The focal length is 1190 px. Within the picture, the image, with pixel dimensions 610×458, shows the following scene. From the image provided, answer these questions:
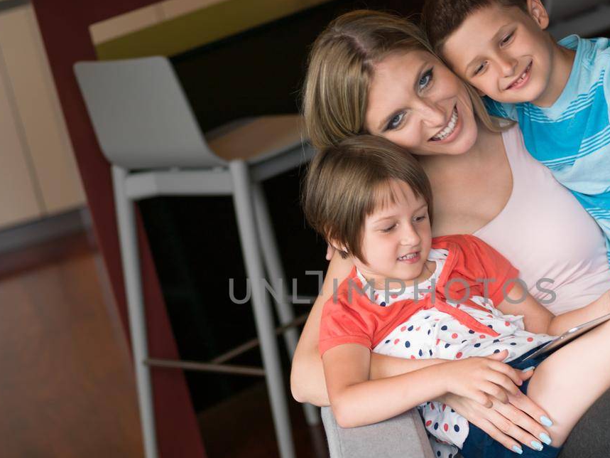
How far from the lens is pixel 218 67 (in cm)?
282

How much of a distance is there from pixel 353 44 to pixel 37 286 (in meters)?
3.19

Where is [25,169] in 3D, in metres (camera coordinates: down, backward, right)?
(-0.25, -5.12, -1.16)

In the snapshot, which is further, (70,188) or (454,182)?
(70,188)

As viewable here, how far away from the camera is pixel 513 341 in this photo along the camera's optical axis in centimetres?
158

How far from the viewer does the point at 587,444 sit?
1420 millimetres

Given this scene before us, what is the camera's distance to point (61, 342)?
13.0 ft

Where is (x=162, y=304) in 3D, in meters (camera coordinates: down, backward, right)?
(0.17, -2.70, -0.32)

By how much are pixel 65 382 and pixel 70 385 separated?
41mm

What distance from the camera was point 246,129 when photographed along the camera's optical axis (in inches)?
102

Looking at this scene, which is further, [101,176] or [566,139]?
[101,176]

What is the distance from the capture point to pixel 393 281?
1658 millimetres

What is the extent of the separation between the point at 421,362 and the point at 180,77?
1414 millimetres

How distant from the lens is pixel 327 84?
5.57 ft

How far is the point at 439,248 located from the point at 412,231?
102mm

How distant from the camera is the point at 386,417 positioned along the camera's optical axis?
1457 mm

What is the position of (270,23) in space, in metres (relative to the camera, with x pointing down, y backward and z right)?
(-0.48, -2.83, -0.08)

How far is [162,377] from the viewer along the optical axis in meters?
2.73

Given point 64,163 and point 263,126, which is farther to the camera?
point 64,163

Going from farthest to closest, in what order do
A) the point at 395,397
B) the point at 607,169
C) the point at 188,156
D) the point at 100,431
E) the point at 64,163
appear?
the point at 64,163 → the point at 100,431 → the point at 188,156 → the point at 607,169 → the point at 395,397

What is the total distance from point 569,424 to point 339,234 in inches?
16.2

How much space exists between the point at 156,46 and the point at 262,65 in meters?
0.25

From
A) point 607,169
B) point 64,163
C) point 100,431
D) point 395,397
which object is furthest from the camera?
point 64,163
